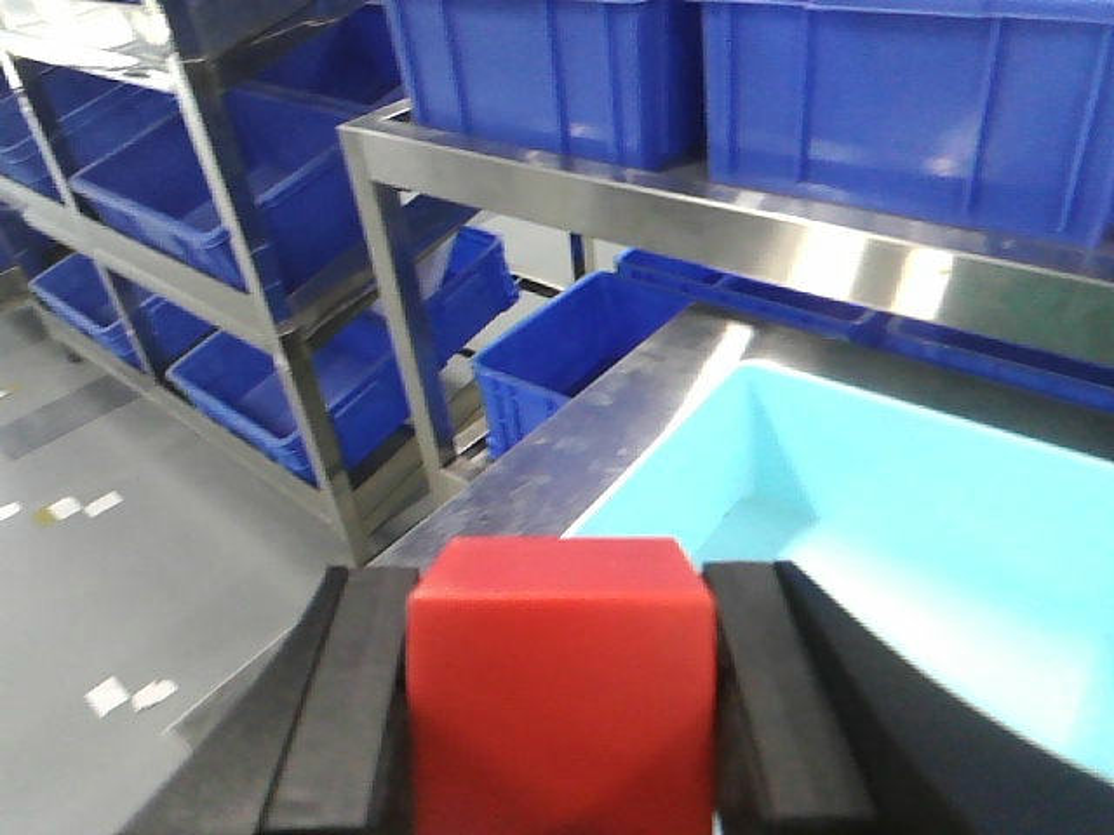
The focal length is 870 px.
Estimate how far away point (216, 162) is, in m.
1.093
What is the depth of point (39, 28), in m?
1.231
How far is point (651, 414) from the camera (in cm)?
63.7
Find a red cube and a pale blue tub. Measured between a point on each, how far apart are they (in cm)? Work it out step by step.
Red cube: at (563, 672), depth ≈ 9.3 cm
Pale blue tub: at (907, 522), depth ≈ 47.7 cm
Difference across the image ≈ 19.4 cm
Depth difference = 47.7 - 9.3 = 38.4 cm
Distance = √(difference across the image² + depth difference²) = √(19.4² + 38.4²) = 43.0 cm
